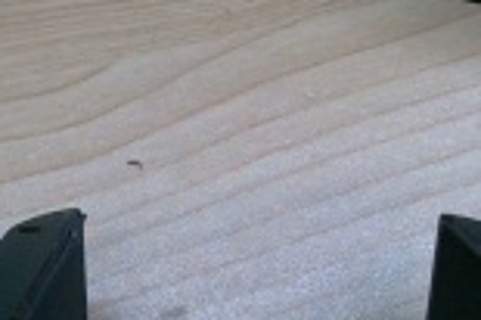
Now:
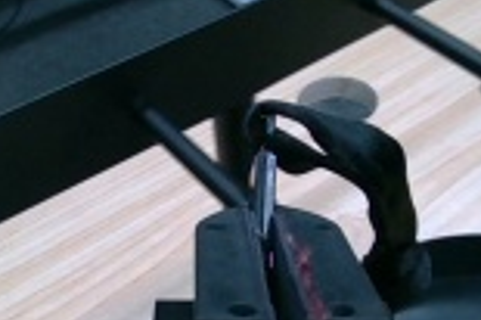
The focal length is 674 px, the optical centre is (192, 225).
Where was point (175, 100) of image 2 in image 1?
out of view
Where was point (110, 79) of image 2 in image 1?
moved
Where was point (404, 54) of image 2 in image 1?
out of view
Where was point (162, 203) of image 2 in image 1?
out of view
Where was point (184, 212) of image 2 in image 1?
out of view
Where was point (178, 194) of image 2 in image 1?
out of view
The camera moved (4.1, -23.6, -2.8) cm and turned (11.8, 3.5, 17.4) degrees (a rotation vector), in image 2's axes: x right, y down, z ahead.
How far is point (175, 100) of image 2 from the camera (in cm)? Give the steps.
Same point in image 1: out of view, so can't triangulate
Estimated depth ≈ 14.4 cm
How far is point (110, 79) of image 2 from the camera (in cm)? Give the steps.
Same point in image 1: it moved, so can't triangulate
Estimated depth ≈ 13.1 cm
